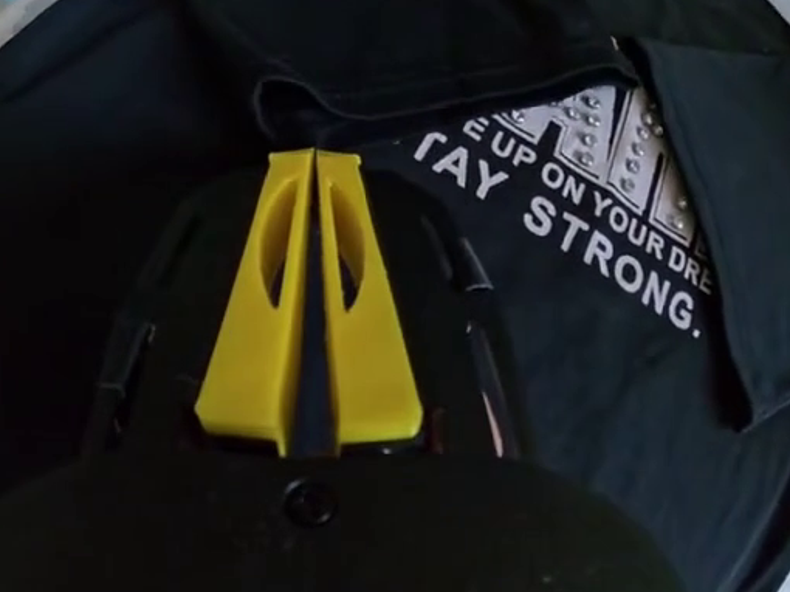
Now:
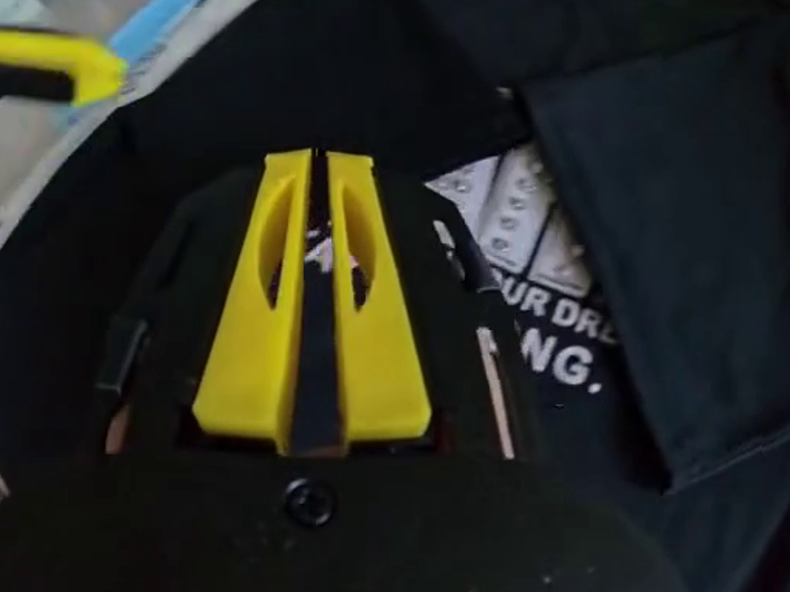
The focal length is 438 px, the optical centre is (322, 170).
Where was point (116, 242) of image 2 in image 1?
[162, 102]
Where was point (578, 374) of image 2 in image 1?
[685, 309]
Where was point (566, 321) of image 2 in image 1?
[675, 259]
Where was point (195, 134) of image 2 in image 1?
out of view
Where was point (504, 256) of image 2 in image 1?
[627, 189]
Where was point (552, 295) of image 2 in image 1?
[665, 233]
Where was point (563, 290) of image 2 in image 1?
[672, 230]
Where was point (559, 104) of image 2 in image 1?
[665, 63]
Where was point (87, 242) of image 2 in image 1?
[109, 98]
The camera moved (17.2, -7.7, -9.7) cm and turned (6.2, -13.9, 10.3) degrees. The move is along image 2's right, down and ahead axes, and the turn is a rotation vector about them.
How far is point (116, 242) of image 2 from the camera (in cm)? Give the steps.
Same point in image 1: (162, 102)
Lens distortion: too large to triangulate
Estimated depth: about 43.2 cm
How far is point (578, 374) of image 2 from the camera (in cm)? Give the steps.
Same point in image 1: (685, 309)
Lens distortion: too large to triangulate
Estimated depth: about 27.8 cm
